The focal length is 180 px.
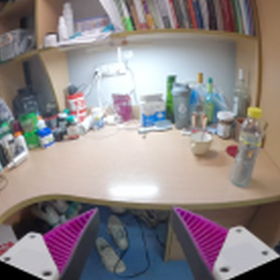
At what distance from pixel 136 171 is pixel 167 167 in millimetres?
104

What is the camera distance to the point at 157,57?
97.9 cm

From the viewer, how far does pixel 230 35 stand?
0.564 meters

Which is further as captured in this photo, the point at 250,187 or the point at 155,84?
the point at 155,84

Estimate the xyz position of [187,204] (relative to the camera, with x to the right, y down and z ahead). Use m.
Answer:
(0.127, 0.170, 0.439)

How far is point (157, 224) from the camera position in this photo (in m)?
1.217

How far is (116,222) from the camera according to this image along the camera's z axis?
121.9 centimetres

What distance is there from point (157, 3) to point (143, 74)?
49.2 cm

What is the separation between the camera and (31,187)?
1.670 ft

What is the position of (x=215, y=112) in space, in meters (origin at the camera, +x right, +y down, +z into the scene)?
(0.406, -0.146, 0.878)

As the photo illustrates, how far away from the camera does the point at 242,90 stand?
2.375 ft

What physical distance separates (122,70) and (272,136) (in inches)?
35.48

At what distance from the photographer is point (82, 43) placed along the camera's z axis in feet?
1.961

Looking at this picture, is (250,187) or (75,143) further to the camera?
(75,143)

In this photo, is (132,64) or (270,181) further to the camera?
(132,64)

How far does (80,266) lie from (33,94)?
3.501 feet

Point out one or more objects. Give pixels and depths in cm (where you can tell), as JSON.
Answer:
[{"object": "bookshelf", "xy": [169, 1], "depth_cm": 56.3}, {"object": "shelf", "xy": [143, 37]}, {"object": "curved wooden tabletop", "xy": [112, 169], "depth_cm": 59.9}]

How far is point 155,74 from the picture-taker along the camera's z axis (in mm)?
1028
